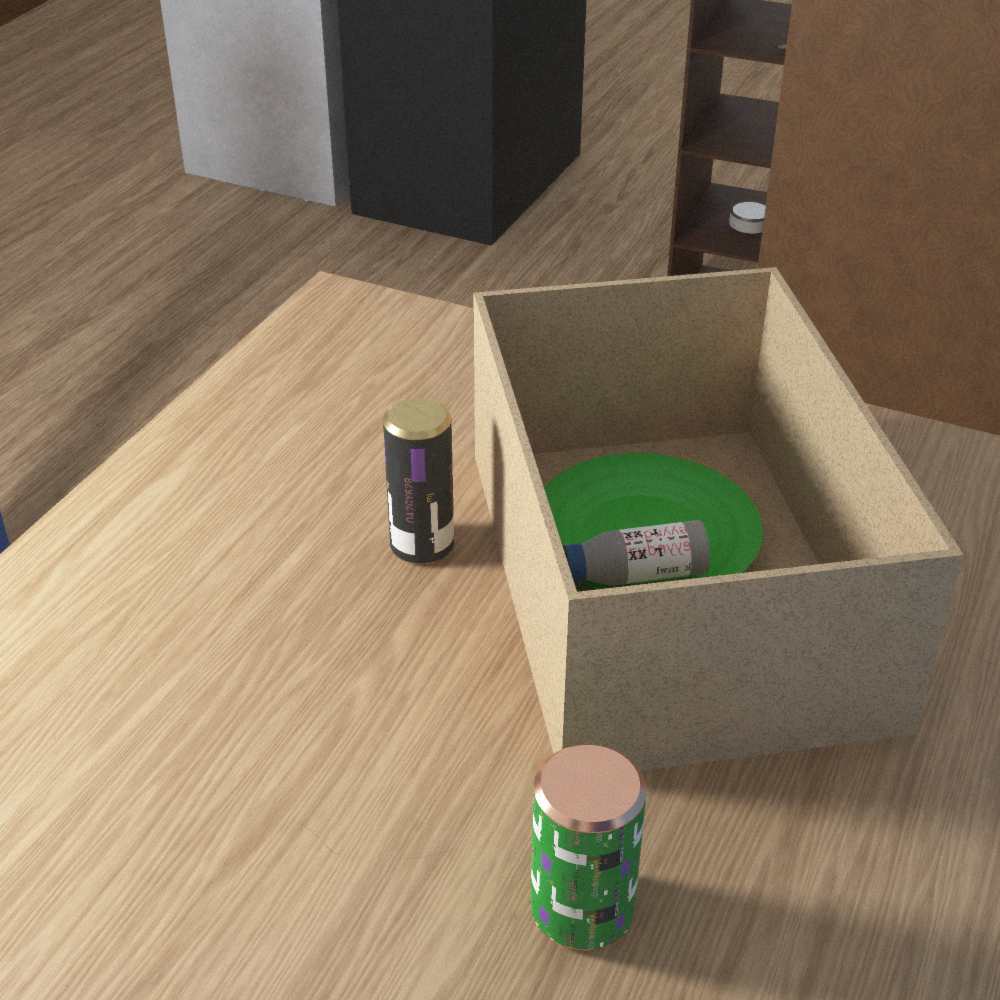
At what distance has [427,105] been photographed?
3.201m

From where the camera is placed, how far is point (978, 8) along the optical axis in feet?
6.943

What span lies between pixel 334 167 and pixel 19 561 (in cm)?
241.6

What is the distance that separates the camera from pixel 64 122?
3.883m

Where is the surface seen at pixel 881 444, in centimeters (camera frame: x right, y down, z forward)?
(27.1, -3.9, 102.0)

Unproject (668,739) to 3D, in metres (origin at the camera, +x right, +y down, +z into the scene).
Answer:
(0.116, 0.165, 0.987)

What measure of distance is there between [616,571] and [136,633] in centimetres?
37.4

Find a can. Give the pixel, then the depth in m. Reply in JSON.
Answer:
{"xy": [419, 480], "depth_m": 1.114}

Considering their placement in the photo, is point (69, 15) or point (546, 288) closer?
point (546, 288)

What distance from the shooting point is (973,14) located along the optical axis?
6.969 ft

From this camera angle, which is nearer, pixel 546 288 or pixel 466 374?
pixel 546 288

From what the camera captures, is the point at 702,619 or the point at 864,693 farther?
the point at 864,693

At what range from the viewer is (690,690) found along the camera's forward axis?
0.960m

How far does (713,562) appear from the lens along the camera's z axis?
1159mm

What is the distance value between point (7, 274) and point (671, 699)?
104.84 inches

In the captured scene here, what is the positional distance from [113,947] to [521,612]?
0.382 meters

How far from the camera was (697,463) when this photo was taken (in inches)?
49.03

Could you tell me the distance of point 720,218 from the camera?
3.008m
